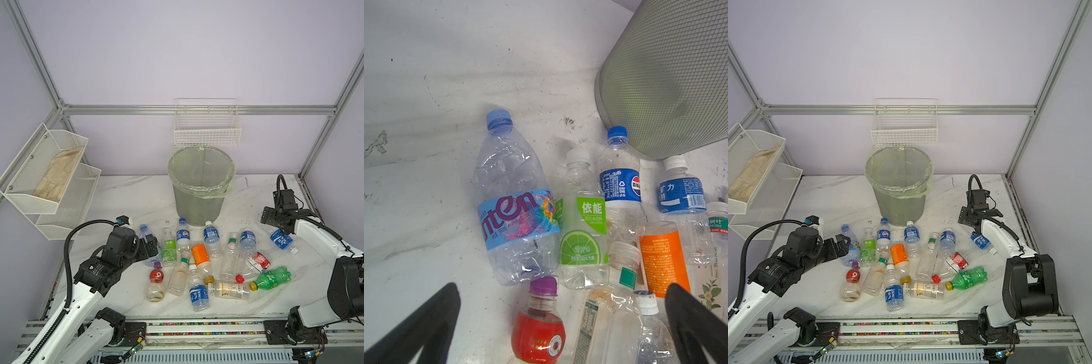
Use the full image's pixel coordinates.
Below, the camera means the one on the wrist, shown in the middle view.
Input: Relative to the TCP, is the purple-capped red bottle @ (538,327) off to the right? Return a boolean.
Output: False
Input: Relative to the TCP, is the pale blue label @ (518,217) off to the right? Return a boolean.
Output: False
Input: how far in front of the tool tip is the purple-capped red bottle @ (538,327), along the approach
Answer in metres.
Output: 0.058 metres.
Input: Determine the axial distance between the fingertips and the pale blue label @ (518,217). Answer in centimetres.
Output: 11.6 centimetres.
